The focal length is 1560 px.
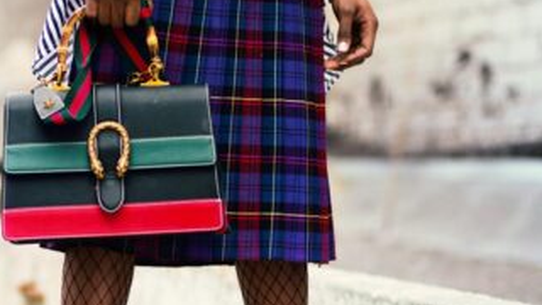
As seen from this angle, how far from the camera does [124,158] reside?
7.11 feet

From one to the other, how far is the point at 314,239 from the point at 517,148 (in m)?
5.74

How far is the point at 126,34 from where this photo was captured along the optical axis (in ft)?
7.41

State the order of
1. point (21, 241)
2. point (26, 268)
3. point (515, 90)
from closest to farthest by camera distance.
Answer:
point (21, 241) → point (26, 268) → point (515, 90)

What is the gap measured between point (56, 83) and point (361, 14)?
526 mm

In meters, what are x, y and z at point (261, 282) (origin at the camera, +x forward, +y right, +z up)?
(2.43, -0.01, -0.20)

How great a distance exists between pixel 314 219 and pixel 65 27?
474 millimetres

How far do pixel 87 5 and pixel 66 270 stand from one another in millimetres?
404

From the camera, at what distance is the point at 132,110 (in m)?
2.21

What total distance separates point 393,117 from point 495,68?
0.99 metres

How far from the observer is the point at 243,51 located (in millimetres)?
2337

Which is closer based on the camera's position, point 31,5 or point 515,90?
point 515,90

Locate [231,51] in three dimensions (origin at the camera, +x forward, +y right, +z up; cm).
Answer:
(233, -6, 15)

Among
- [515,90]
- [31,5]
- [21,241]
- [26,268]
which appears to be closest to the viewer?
[21,241]

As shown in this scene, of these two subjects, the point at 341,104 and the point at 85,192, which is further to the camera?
the point at 341,104

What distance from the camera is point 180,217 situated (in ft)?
7.11

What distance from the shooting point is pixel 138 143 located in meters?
2.20

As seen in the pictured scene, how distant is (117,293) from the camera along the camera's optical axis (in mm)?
2308

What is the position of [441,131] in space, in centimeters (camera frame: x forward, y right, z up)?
(864, 93, 11)

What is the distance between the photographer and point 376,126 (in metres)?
9.19

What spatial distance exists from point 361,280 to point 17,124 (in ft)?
4.45

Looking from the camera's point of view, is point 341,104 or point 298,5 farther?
point 341,104

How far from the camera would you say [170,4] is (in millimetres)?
2293
